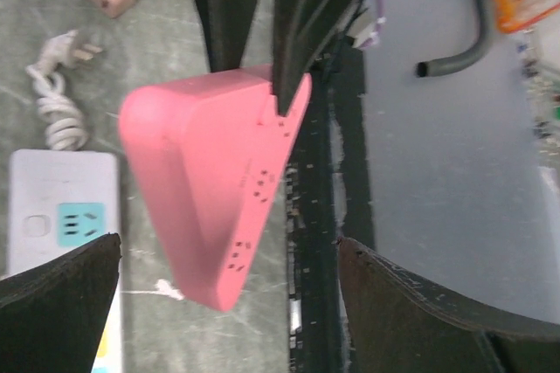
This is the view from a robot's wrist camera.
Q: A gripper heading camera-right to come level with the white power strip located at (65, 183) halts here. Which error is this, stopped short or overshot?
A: Overshot
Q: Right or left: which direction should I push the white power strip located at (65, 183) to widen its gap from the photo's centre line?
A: Left
